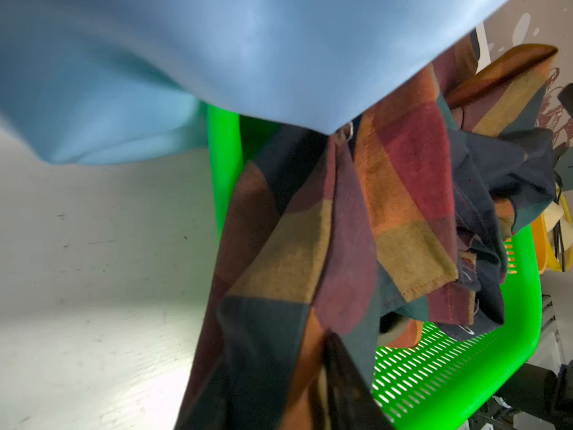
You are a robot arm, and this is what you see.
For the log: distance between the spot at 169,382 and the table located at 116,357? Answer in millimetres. 40
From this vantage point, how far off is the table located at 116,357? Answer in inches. 6
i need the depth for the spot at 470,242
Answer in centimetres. 18
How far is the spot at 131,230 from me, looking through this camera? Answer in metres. 0.17
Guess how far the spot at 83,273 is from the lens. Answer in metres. 0.16
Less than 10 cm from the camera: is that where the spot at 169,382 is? no
